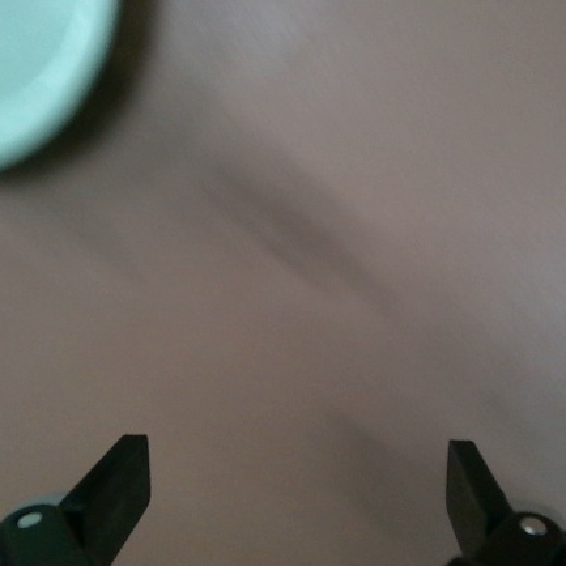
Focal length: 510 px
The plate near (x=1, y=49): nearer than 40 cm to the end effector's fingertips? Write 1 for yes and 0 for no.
1
